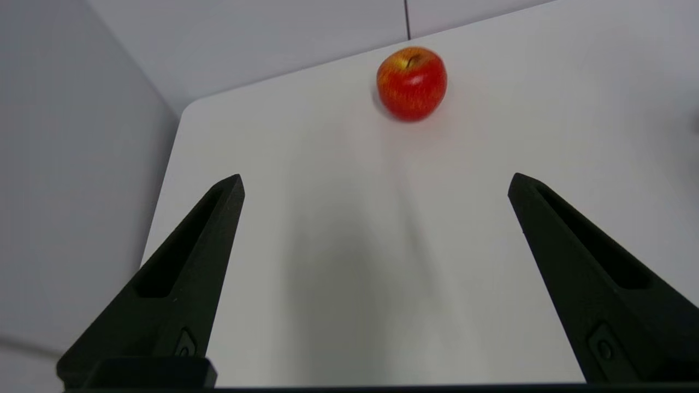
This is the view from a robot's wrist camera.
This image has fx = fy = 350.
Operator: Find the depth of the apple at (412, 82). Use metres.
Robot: 0.382 m
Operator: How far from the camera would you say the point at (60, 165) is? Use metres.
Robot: 0.346 m
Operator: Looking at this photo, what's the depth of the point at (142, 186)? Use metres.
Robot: 0.461 m
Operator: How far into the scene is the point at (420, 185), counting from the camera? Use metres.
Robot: 0.376 m
